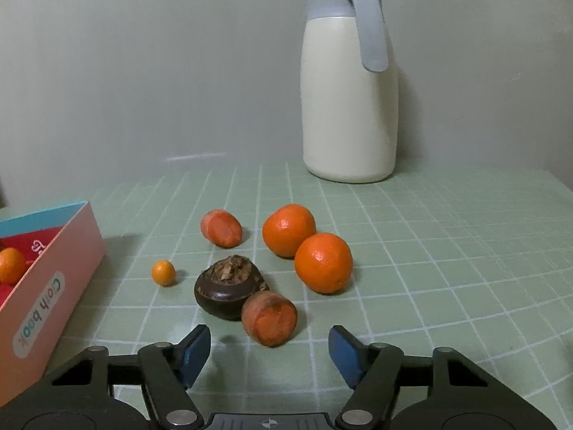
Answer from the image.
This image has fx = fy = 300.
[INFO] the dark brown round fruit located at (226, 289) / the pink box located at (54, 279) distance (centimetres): 13
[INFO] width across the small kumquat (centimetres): 2
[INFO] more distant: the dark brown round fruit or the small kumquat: small kumquat
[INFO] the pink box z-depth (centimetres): 18
